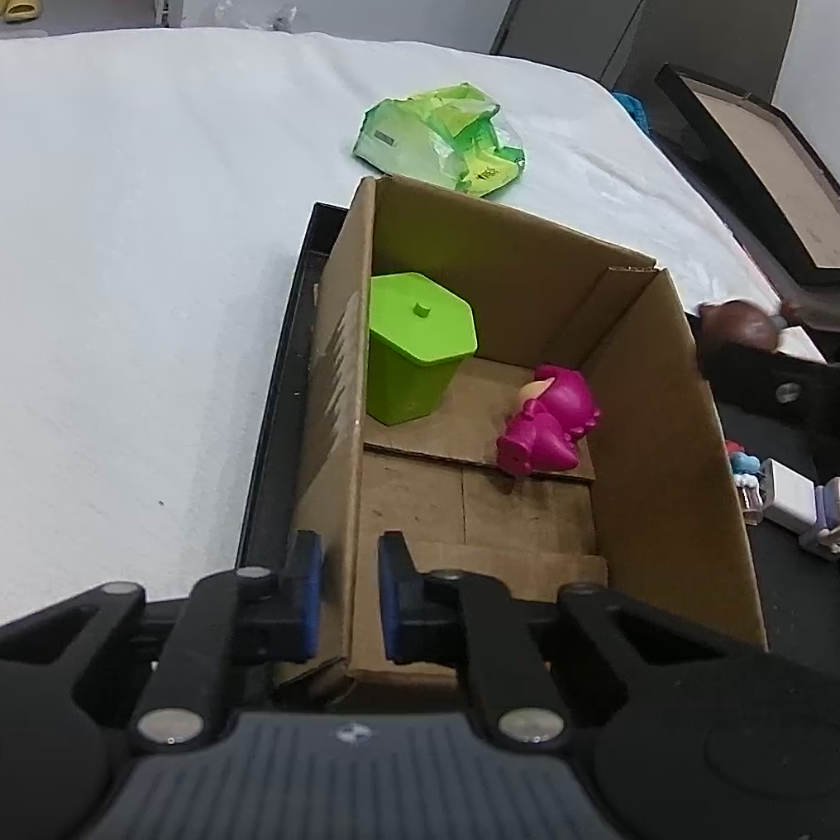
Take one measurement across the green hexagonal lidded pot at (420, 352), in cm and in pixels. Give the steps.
Real span ~ 6.4 cm
Edges: (419, 419), (424, 276)
Apparent span = sqrt((424 - 419)**2 + (419 - 276)**2) = 143 px
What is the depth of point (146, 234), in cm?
33.4
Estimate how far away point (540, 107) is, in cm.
57.5
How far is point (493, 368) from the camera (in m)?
0.317
